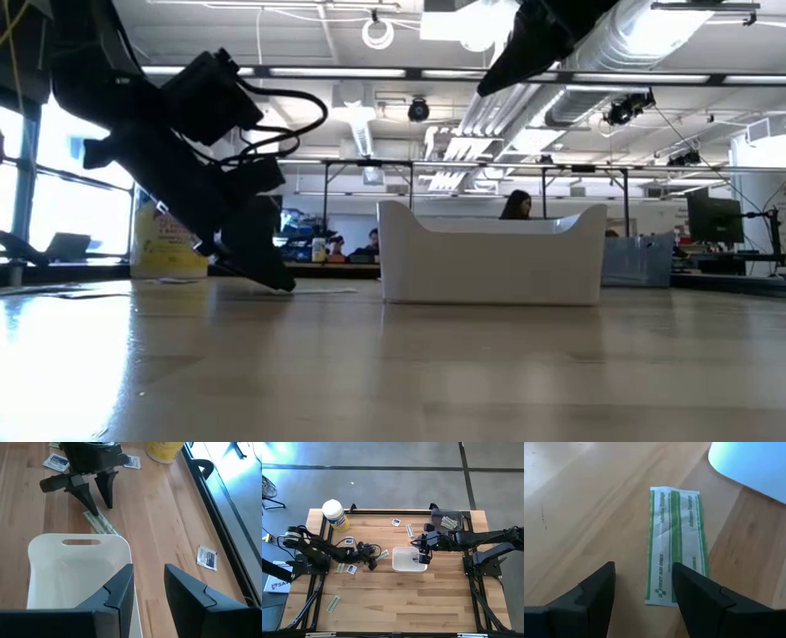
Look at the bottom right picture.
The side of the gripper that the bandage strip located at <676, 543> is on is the right.
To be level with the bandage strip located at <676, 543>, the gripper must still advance 1.3 cm.
